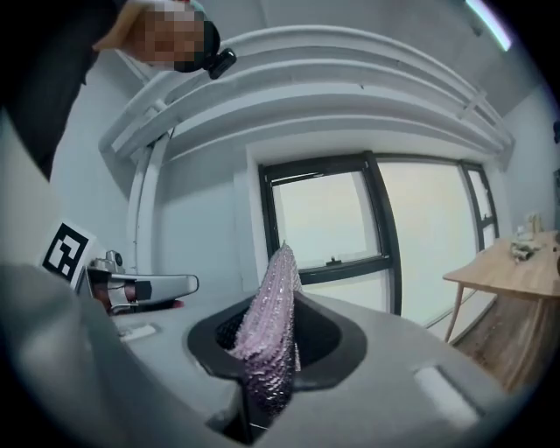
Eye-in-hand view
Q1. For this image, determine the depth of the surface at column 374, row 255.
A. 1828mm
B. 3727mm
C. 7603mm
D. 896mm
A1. D

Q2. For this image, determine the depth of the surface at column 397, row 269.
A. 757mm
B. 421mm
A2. A

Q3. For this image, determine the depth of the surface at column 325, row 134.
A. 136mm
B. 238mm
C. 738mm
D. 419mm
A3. C

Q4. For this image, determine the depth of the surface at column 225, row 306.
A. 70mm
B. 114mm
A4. A

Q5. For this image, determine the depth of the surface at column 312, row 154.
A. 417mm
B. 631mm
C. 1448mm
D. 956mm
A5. D

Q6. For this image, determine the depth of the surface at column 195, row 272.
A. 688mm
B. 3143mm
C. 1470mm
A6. A

